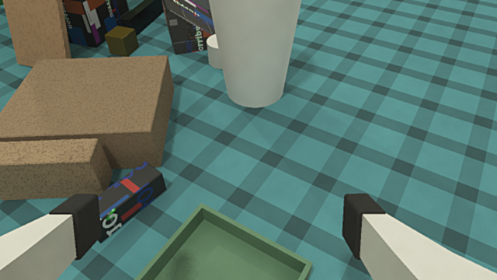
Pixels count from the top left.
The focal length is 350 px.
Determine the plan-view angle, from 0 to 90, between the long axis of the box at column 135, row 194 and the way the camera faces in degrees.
40

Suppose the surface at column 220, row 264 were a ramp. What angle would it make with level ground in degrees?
0

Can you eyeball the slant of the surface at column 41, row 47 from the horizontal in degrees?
74

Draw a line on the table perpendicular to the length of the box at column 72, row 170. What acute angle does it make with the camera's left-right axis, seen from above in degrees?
88

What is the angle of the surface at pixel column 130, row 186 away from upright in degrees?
90

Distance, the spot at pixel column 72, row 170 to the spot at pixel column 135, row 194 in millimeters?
46

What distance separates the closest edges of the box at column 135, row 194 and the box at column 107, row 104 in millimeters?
10

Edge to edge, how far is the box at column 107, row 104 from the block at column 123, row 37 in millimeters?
66

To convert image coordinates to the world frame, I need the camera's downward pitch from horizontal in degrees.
44

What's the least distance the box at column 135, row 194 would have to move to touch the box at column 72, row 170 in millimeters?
12

